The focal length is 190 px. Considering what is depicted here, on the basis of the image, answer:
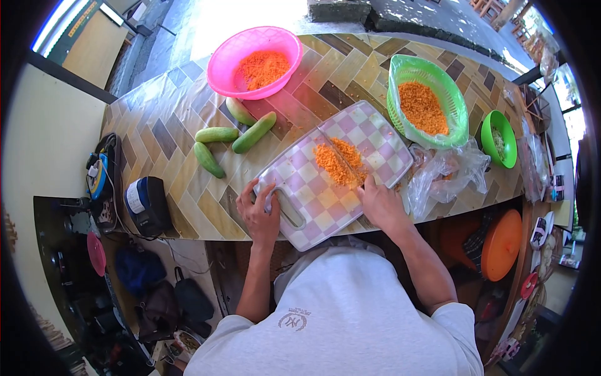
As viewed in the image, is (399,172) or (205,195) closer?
(399,172)

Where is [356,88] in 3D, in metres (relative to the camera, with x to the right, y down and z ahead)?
(0.156, -0.254, 0.456)

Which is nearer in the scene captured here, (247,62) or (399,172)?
(399,172)

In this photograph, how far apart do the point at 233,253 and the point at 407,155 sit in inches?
31.55

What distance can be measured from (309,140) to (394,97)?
217mm

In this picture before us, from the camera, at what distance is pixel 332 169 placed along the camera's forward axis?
427 millimetres

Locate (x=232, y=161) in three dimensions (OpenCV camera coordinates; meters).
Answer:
(-0.166, -0.053, 0.461)

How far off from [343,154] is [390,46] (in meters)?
0.429

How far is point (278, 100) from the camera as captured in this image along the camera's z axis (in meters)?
0.468

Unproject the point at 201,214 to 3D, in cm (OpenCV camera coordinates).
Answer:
(-25.4, 8.1, 45.4)

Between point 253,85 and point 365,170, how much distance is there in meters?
0.365

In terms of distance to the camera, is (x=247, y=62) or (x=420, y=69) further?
(x=247, y=62)

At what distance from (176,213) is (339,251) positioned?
45.4cm

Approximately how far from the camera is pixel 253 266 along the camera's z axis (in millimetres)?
390

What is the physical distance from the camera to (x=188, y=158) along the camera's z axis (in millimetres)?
474

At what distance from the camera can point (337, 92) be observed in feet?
1.503

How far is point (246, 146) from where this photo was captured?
1.455ft

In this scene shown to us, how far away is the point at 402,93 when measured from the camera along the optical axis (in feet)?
1.350

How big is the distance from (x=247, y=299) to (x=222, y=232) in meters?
0.178

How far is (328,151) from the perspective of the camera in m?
0.431

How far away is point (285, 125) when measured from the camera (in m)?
0.459
